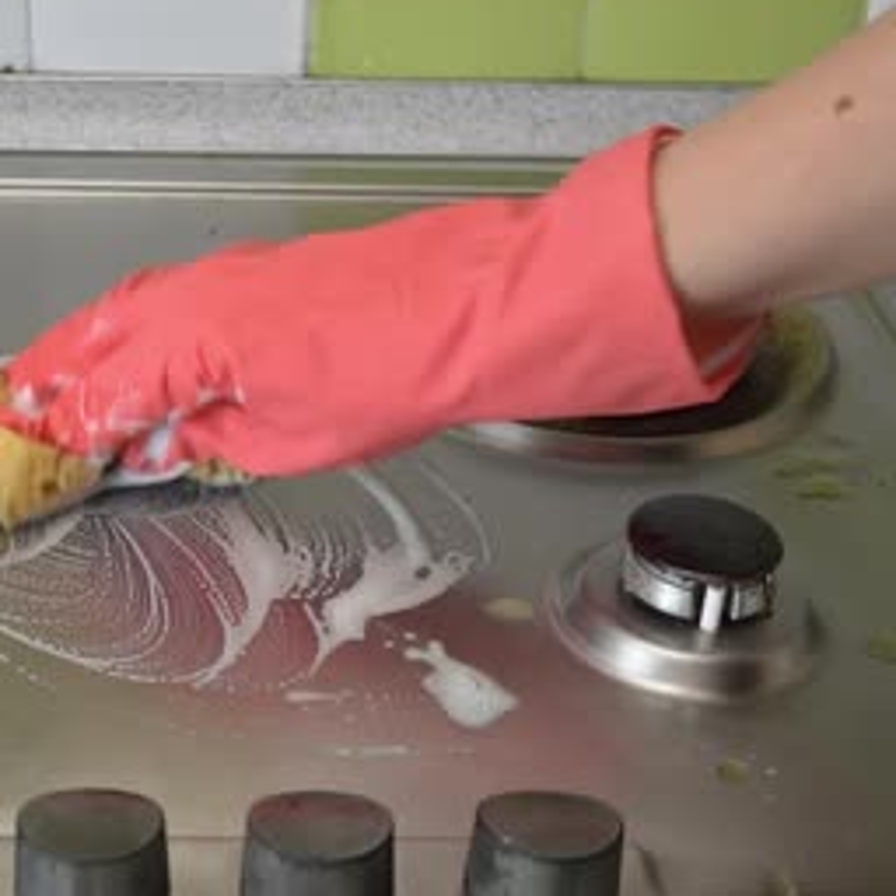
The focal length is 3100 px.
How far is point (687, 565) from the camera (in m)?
0.893
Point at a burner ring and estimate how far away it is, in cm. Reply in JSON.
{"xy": [705, 425], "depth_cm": 101.6}
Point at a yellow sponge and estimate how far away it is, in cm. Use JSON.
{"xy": [5, 456], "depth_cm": 95.6}
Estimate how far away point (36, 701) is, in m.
0.879
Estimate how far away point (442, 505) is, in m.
0.978
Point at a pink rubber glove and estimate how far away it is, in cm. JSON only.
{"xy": [379, 334], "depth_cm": 92.9}
